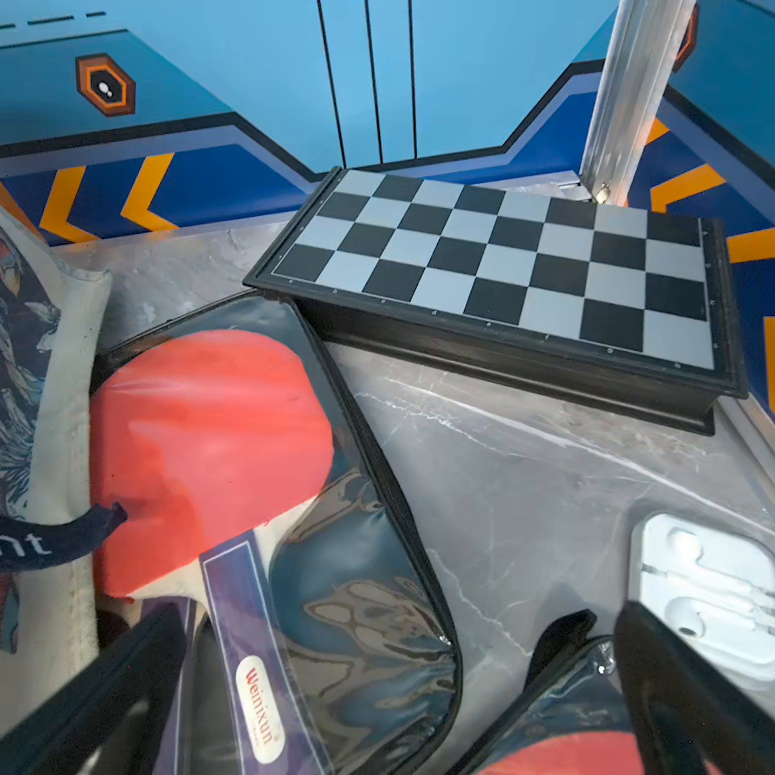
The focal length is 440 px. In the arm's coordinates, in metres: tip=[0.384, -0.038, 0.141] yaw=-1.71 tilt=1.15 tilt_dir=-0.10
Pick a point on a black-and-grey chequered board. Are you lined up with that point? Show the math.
Black-and-grey chequered board: pixel (585, 272)
Going straight down, the gripper lands at: (418, 689)
Error right in the picture ≈ 0.118 m
Error up in the picture ≈ 0.222 m
Picture right, in the arm's axes = (cos(yaw), sin(yaw)) = (cos(-1.71), sin(-1.71)) = (-0.139, -0.990)
Picture up, in the arm's axes = (-sin(yaw), cos(yaw)) = (0.990, -0.139)
Move = error right × picture right + error up × picture up = 0.118 × (-0.139, -0.990) + 0.222 × (0.990, -0.139) = (0.203, -0.148) m
Target = tip + move = (0.384, -0.038) + (0.203, -0.148) = (0.587, -0.186) m
Length of the move = √(0.203² + (-0.148)²) = 0.251 m
Lined up (within 0.02 m)? 0.251 ≥ 0.02, so no
